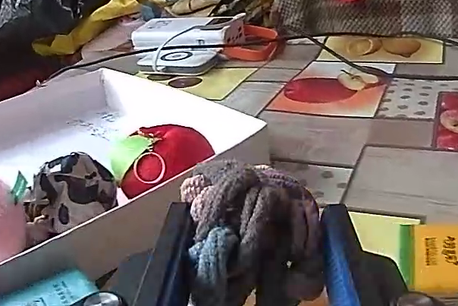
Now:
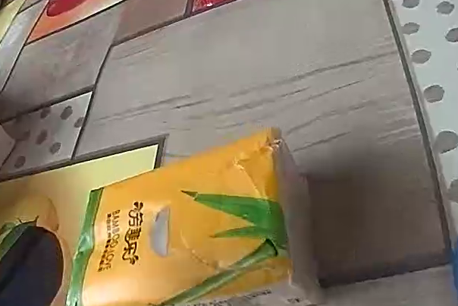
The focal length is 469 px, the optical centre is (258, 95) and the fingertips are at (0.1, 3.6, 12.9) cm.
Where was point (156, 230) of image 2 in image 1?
out of view
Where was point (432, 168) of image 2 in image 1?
out of view
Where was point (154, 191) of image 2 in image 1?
out of view
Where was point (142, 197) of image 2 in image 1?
[452, 235]
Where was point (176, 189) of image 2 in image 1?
out of view
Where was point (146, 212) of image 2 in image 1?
out of view
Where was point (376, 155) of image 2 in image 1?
out of view
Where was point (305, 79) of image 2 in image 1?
out of view
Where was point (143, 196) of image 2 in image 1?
[453, 234]
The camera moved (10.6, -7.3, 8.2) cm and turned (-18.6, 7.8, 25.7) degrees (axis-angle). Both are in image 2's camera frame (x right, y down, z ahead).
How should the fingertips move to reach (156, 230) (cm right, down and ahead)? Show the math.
Match in image 1: out of view, so can't triangulate
Depth by eye: about 12.8 cm
Right of the camera: about -2.9 cm
Down from the camera: about 3.8 cm
Offset = (right, down, depth) - fingertips = (-2.9, 3.8, 12.8) - (0.1, 3.6, 12.9) = (-3.0, 0.2, -0.1) cm
Between the fingers? maybe
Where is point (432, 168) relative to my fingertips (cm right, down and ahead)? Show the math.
Match in image 1: out of view, so can't triangulate
Depth by eye: about 13.7 cm
Right of the camera: about 5.4 cm
Down from the camera: about 2.3 cm
Offset = (right, down, depth) - fingertips = (5.4, 2.3, 13.7) - (0.1, 3.6, 12.9) = (5.3, -1.3, 0.8) cm
Between the fingers? no
